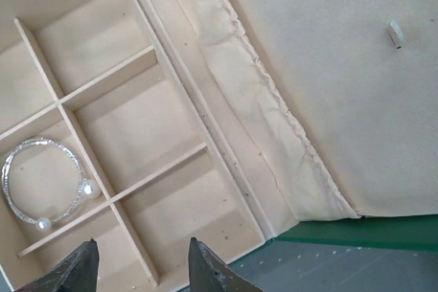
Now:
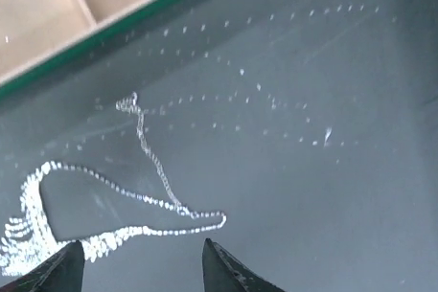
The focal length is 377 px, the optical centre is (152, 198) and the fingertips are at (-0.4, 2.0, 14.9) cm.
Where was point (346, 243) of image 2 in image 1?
out of view
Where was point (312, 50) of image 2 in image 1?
[339, 279]
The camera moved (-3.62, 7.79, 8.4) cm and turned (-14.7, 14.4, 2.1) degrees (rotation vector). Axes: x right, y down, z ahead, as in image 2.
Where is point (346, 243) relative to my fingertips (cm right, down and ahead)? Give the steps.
In image 1: out of view, so can't triangulate
Estimated depth ≈ 30.0 cm
Right of the camera ≈ 15.6 cm
Down from the camera ≈ 3.6 cm
Offset = (right, down, depth) - fingertips = (15.6, 3.6, 30.0) - (-0.4, 2.0, 14.9) = (16.0, 1.6, 15.1) cm
Is that point where the fingertips would close? no
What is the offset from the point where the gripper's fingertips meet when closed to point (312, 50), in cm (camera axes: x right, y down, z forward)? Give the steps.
In image 1: (339, 279)
Lens distortion: small
With the camera's turn undone = (339, 279) rotated by (14.7, -14.4, -2.1) degrees = (230, 173)
Shift in y = 173 - 50 = 123 px
Pixels from centre = 173 - 198 = -25 px
Depth = (focal length × move down - pixels from centre × move ahead) / shift = (377 × 7.79 - (-25) × 8.4) / 123 = (2936.83 - (-210)) / 123 = 3146.83 / 123 = 25.6 cm
Right of the camera ≈ 11.0 cm
Down from the camera ≈ -10.2 cm
Offset = (right, down, depth) - fingertips = (11.0, -10.2, 25.6) - (-0.4, 2.0, 14.9) = (11.4, -12.2, 10.7) cm
Is that point where the fingertips would close? no
